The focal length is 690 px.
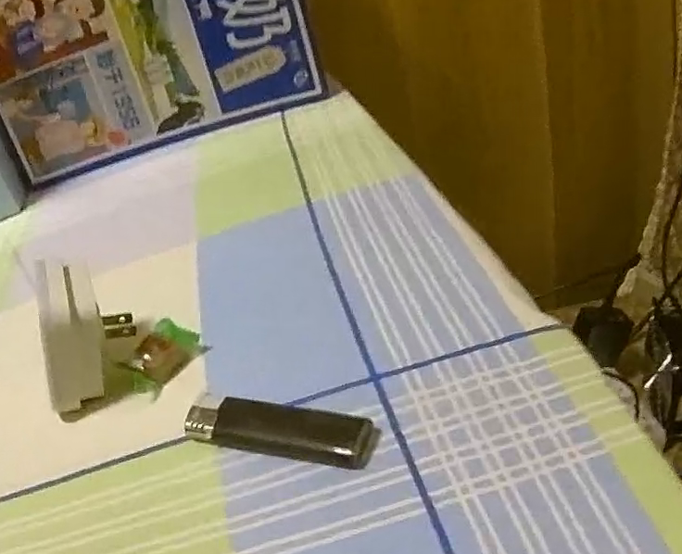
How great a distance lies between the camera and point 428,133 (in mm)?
777

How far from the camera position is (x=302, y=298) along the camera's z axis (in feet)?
1.226

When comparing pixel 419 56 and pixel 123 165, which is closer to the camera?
pixel 123 165

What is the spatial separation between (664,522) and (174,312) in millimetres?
280

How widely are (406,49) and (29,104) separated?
38.5cm

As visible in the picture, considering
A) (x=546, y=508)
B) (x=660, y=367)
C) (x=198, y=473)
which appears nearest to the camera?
(x=546, y=508)

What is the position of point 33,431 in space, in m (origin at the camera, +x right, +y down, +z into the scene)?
(-0.161, 0.076, 0.331)

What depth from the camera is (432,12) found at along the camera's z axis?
704 millimetres

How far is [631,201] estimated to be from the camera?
35.91 inches

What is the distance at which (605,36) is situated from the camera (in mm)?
778

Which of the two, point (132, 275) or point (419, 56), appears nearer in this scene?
point (132, 275)

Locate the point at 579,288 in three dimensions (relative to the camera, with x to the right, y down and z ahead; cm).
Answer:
(34.3, 0.7, 95.8)

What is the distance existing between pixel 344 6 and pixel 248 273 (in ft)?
1.291

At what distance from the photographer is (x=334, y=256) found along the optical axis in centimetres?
40.1

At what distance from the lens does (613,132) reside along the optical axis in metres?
0.849

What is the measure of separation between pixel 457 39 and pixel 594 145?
0.248 meters

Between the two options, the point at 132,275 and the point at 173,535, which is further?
the point at 132,275

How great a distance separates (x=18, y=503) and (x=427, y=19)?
24.35 inches

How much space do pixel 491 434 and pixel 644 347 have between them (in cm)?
48.4

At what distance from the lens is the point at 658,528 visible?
0.220 meters

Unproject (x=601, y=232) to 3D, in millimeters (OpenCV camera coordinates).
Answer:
(363, -74, 923)

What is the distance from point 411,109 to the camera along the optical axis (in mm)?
755

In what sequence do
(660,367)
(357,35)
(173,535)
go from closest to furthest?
(173,535), (660,367), (357,35)
